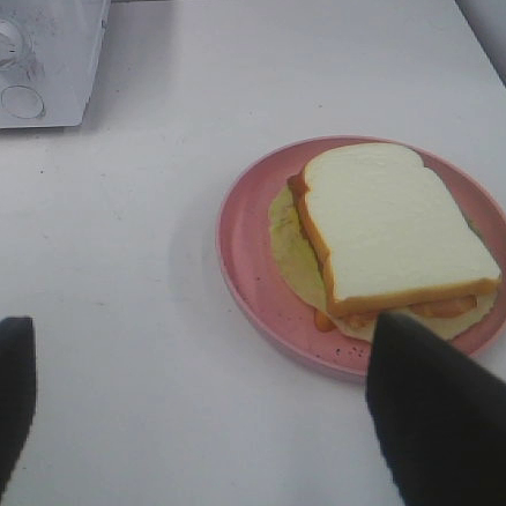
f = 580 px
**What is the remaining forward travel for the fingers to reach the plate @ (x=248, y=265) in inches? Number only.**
11

